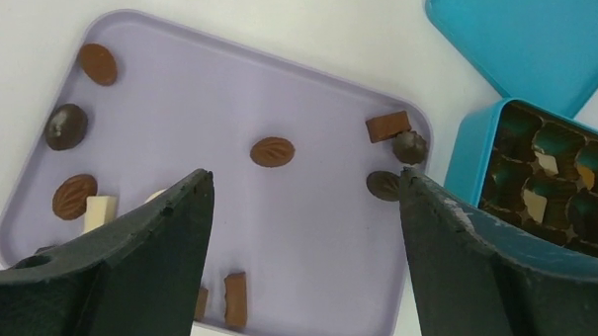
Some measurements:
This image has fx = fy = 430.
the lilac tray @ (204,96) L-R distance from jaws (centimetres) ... 9 to the left
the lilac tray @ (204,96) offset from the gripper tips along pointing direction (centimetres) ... 17
